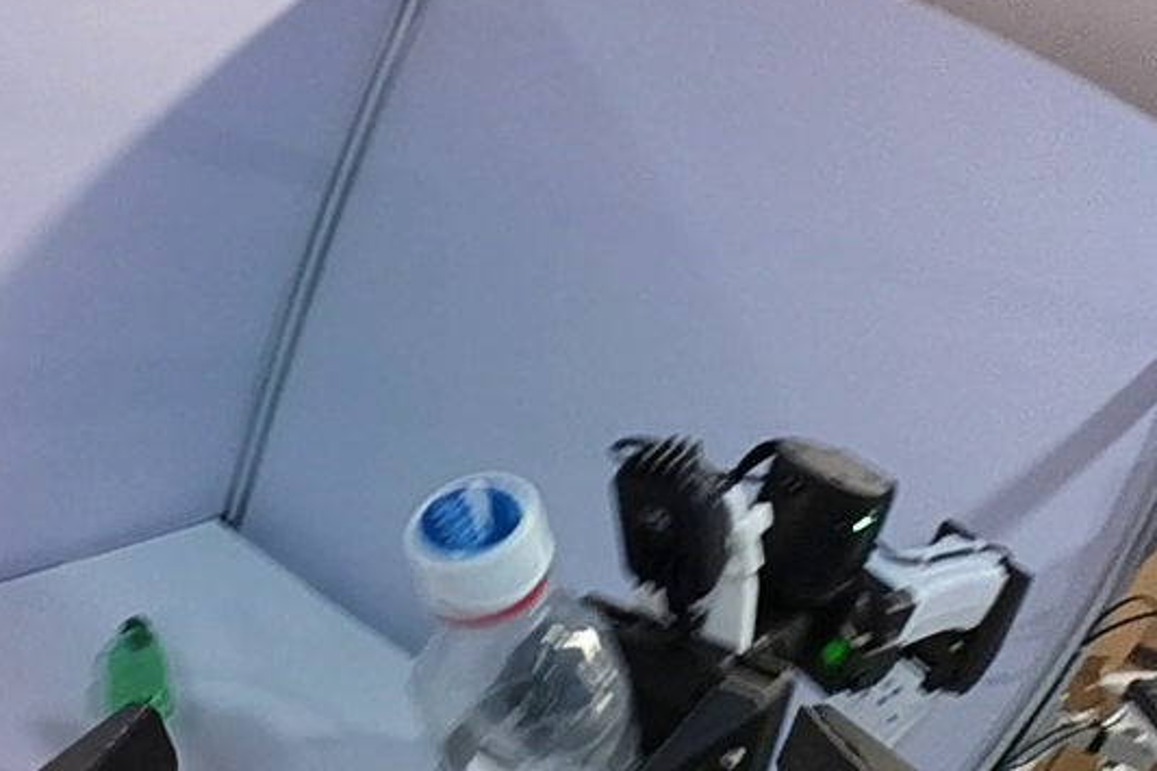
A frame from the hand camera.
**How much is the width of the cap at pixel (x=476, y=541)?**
The cap at pixel (x=476, y=541): about 3.1 cm.

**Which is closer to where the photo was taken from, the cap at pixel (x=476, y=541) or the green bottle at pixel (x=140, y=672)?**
I'd say the cap.

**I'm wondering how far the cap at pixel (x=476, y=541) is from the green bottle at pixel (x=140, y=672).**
roughly 58.0 cm

